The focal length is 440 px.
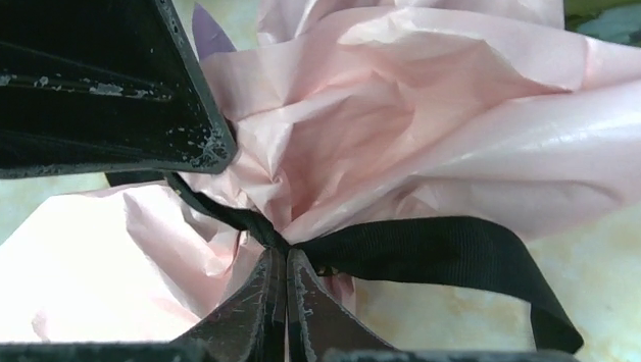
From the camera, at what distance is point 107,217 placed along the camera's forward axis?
0.18 metres

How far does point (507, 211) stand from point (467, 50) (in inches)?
2.06

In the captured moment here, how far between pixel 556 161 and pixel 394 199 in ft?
0.16

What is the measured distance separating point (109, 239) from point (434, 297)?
0.14 meters

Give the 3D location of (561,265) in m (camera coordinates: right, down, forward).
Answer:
(0.096, 0.034, 0.179)

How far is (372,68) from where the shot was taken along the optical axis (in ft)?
0.46

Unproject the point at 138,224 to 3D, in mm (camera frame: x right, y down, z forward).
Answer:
(-74, 18, 174)

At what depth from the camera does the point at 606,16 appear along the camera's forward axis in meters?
0.17

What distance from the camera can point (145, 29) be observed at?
0.337 feet

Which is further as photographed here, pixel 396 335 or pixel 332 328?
pixel 396 335

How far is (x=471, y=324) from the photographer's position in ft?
0.59

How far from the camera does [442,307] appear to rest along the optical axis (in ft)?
0.61

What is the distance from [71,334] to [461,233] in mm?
172

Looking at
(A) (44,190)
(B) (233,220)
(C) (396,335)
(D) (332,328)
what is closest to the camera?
(D) (332,328)

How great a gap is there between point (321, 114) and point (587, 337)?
0.13 m

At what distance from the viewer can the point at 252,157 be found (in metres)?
0.14

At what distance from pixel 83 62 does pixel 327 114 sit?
0.07 metres

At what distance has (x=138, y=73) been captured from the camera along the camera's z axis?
0.11m

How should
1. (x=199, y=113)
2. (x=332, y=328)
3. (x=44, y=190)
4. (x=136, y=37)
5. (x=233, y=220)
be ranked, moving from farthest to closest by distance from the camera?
(x=44, y=190) → (x=233, y=220) → (x=199, y=113) → (x=136, y=37) → (x=332, y=328)

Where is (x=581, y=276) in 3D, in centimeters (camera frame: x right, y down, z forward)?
(10.3, 3.8, 17.7)

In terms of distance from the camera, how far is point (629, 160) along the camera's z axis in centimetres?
12.4

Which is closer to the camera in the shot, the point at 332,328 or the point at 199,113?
the point at 332,328

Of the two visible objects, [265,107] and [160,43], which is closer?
[160,43]
